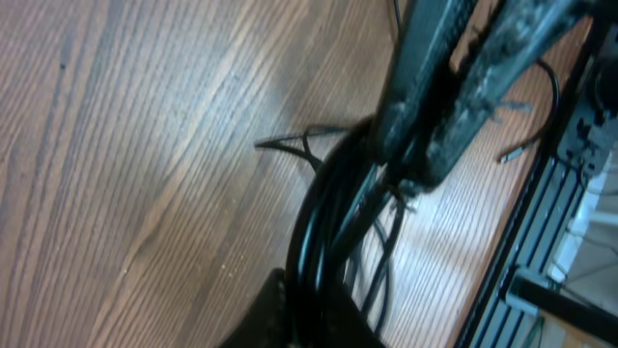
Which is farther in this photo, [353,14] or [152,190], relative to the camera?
[353,14]

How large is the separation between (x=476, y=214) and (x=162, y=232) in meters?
0.34

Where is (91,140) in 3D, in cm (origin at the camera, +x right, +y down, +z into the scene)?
(-19.3, -3.0, 27.4)

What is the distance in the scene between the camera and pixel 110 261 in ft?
0.93

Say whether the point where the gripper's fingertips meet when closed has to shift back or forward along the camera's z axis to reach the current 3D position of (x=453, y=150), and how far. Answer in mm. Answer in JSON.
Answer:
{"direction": "back", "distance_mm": 41}

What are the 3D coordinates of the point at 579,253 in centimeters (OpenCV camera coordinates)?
(32.4, 9.5, 37.4)

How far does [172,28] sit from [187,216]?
0.565ft

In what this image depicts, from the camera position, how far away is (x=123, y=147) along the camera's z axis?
28.0 centimetres

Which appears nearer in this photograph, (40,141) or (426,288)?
(40,141)

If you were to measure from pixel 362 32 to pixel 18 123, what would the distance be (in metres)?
0.32

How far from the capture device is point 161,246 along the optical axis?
292 mm

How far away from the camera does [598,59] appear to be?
350 millimetres

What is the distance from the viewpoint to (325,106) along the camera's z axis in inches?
12.49

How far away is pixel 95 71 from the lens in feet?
0.89

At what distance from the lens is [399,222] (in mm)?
342

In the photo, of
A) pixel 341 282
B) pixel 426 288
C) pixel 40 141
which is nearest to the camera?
pixel 341 282

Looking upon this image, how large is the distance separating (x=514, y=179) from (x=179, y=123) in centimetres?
37.5

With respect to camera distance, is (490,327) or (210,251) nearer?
(210,251)

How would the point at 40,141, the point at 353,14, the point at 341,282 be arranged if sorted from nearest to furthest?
1. the point at 341,282
2. the point at 40,141
3. the point at 353,14

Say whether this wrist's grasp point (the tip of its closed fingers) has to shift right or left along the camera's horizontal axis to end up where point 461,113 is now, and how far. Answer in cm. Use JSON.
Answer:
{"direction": "right", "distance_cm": 2.6}

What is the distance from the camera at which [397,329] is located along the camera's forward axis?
0.35 meters

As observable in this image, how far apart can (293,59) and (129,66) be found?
148mm

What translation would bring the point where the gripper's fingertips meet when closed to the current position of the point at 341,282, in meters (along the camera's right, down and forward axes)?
(0.009, -0.005, -0.012)

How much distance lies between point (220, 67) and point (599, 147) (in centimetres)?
42.2

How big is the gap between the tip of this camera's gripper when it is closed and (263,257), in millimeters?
228

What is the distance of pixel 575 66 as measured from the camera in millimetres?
374

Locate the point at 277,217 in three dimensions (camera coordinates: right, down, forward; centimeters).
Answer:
(-3.2, 4.2, 31.3)
